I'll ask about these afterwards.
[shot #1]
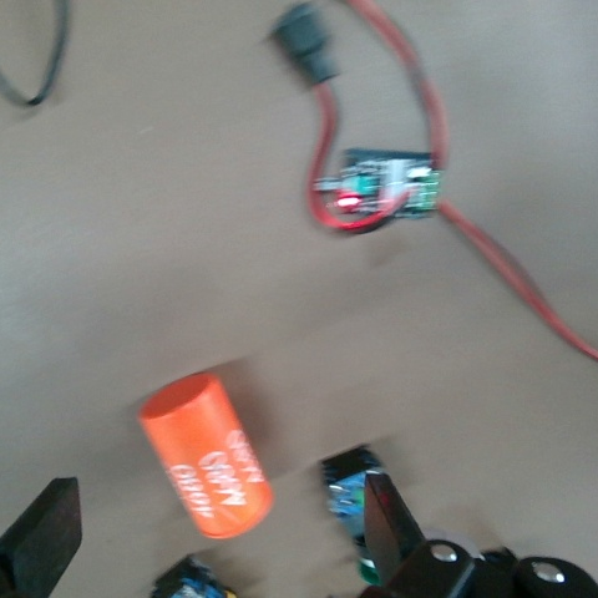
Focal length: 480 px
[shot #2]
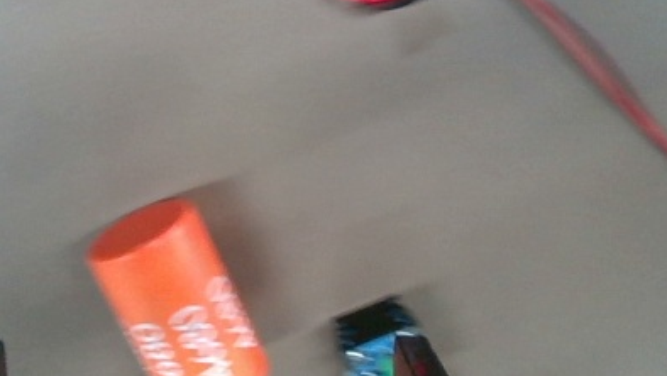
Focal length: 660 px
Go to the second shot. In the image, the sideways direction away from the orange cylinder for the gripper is right.
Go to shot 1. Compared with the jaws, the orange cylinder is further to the left in the image.
